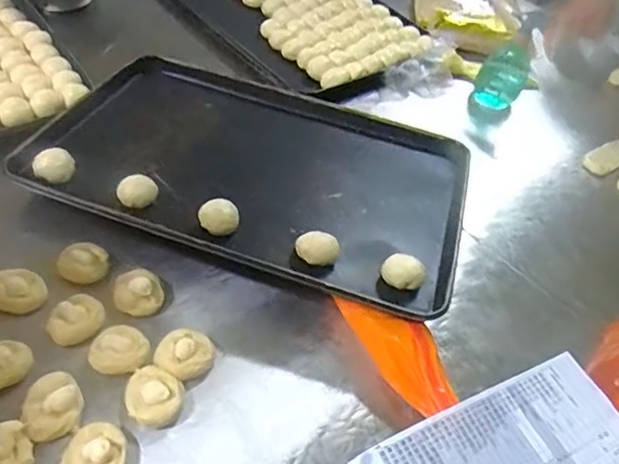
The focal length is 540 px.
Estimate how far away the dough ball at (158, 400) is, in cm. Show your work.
Opposite edges: (153, 365), (153, 428)
Actual size ≈ 6.7 cm
Size in the image = 428 - 365 = 63 px
Depth = focal length · actual size / size in the image = 540 · 6.7 / 63 = 57.4 cm
